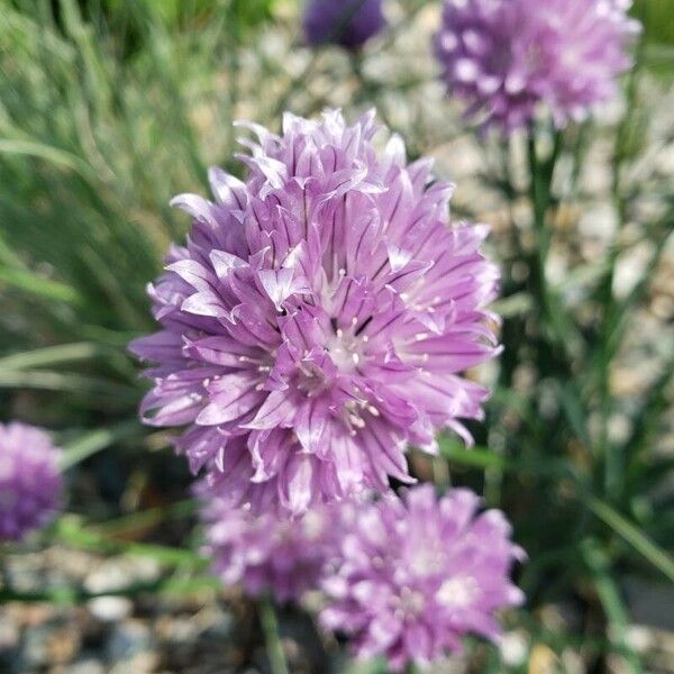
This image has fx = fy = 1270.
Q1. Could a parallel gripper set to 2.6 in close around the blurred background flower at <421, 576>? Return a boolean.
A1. true

